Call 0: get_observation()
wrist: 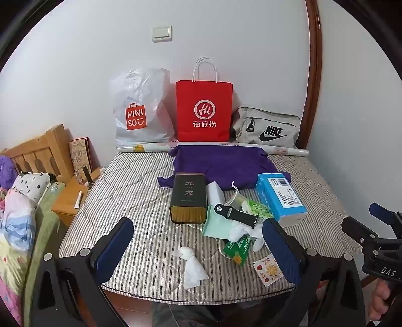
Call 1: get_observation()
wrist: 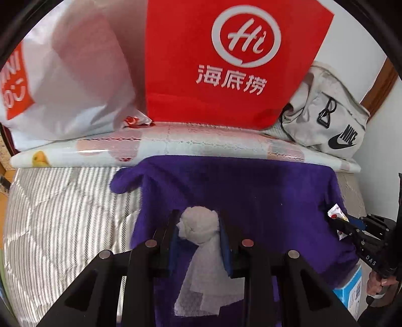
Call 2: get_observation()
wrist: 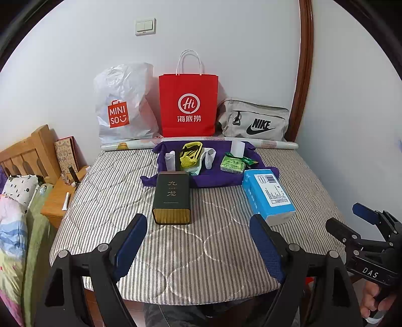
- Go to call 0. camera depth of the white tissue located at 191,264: 25.5 cm
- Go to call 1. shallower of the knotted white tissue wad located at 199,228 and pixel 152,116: The knotted white tissue wad located at 199,228
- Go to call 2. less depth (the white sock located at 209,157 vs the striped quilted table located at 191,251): The striped quilted table
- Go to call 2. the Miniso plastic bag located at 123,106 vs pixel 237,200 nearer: Pixel 237,200
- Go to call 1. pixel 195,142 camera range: 17.4 cm
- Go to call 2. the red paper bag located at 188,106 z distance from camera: 56.3 cm
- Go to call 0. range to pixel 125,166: 53.3 cm
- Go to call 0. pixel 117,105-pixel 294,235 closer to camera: Pixel 294,235
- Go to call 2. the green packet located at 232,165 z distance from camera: 47.3 cm
